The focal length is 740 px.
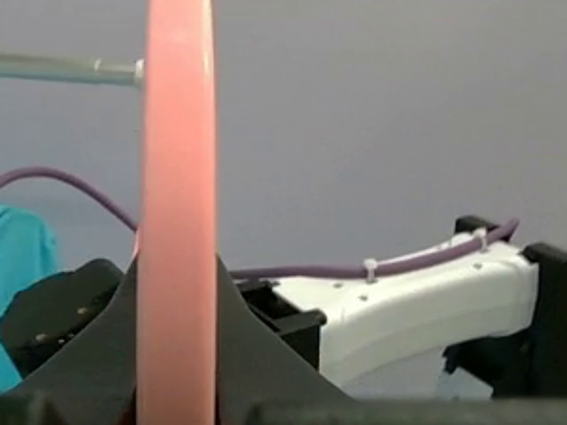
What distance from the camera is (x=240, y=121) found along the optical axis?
2.569 feet

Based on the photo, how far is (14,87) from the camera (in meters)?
0.798

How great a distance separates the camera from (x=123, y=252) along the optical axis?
848 millimetres

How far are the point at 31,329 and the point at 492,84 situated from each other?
1.829 feet

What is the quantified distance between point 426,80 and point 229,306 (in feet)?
2.217

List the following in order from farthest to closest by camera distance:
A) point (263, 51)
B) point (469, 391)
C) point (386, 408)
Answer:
point (263, 51) → point (469, 391) → point (386, 408)

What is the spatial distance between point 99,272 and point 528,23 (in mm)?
538

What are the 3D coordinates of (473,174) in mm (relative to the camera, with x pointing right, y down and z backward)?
(191, -39, -778)

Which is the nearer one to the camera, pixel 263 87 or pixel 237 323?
pixel 237 323

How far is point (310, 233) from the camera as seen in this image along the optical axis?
2.660 feet

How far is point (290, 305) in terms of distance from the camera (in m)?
0.422

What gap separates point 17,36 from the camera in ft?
2.561

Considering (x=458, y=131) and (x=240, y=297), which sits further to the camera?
(x=458, y=131)

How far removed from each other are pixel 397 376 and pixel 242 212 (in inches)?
9.93

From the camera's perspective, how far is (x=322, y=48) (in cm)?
75.5

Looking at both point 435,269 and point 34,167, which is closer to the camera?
point 435,269

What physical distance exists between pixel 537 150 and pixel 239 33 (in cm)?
32.2

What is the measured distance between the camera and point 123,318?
10.7 centimetres

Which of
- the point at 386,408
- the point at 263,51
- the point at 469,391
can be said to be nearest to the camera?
the point at 386,408

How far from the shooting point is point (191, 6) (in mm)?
89

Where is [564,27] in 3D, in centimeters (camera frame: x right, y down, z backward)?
(26.6, -17.8, -73.1)

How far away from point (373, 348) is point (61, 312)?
193 millimetres

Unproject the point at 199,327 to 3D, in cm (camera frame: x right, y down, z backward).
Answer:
(-0.8, 1.1, -7.3)
